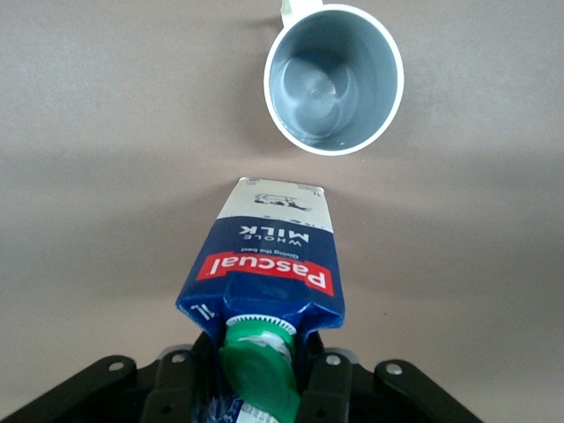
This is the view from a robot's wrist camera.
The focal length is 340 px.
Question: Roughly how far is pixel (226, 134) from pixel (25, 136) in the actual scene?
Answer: Roughly 0.175 m

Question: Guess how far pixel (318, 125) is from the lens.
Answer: Roughly 0.295 m

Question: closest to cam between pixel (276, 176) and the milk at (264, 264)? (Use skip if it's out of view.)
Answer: The milk at (264, 264)

